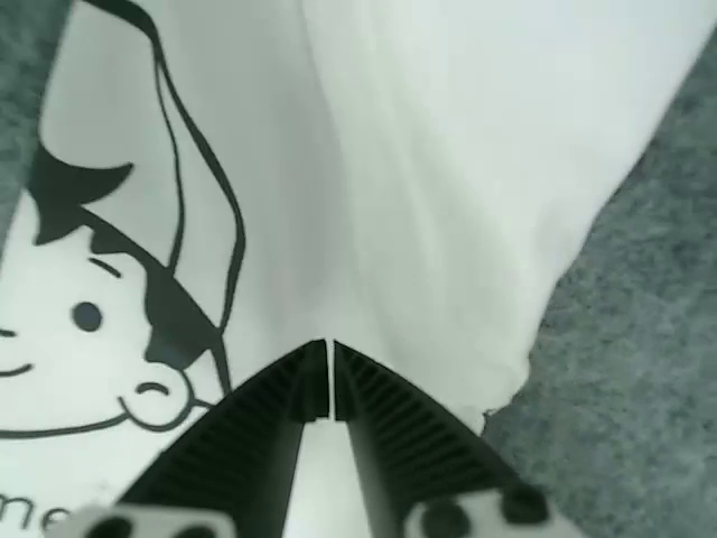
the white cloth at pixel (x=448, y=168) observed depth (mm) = 132
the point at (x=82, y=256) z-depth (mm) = 145
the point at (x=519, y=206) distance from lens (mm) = 135
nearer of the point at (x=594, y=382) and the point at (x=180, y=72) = point at (x=180, y=72)
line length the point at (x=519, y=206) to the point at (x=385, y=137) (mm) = 40
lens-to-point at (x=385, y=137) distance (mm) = 130
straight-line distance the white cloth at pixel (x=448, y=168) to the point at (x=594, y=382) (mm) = 79
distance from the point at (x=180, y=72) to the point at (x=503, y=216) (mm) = 91
